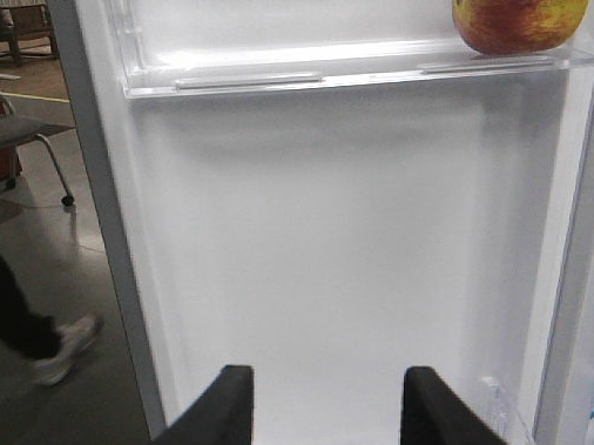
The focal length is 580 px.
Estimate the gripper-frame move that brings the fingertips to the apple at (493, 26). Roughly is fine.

The gripper-frame move from the fingertips to the apple at (493, 26) is 0.10 metres right, 0.08 metres up and 0.26 metres forward.

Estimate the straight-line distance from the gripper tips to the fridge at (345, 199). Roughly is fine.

Distance from the fingertips to the fridge at (345, 199): 0.32 metres.

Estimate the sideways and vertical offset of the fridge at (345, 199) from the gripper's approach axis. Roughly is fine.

To center the fridge at (345, 199) on the tool axis, the gripper moves 0.02 metres right and 0.04 metres down.

